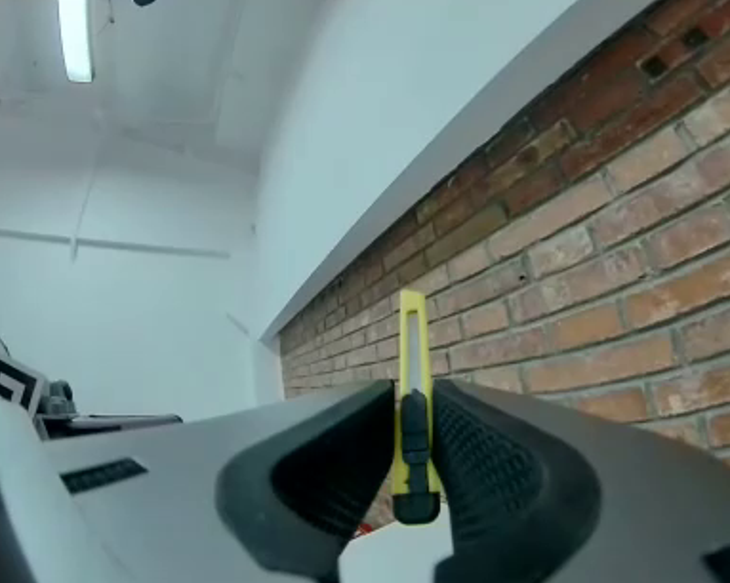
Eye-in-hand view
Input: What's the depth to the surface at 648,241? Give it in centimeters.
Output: Approximately 24.9 cm.
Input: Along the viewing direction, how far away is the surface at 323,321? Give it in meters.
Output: Approximately 1.292 m.
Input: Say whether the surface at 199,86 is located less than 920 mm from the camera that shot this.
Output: No.
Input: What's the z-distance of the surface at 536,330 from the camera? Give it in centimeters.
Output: Looks like 40.8 cm.
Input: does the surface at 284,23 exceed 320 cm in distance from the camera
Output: No.
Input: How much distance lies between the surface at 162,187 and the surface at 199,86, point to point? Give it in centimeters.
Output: roughly 89.8 cm
